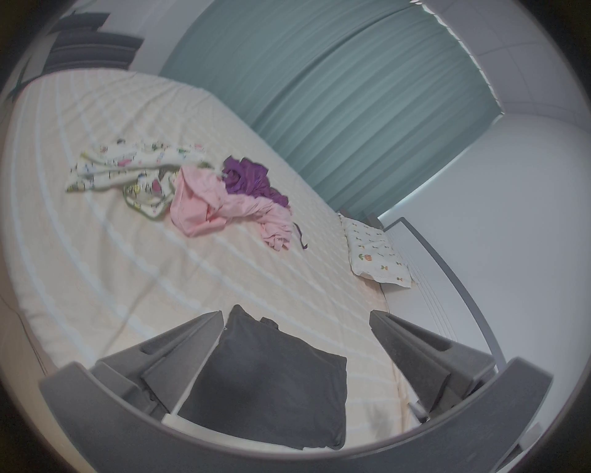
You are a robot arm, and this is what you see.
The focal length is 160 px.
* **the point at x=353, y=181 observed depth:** 153.0 centimeters
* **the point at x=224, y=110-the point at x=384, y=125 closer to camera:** The point at x=224, y=110
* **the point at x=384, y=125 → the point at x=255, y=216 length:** 154.5 centimeters
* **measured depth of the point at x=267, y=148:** 107.5 centimeters
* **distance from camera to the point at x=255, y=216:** 46.2 centimeters
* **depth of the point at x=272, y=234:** 44.7 centimeters
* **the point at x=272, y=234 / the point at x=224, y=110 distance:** 113.1 centimeters
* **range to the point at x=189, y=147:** 34.7 centimeters
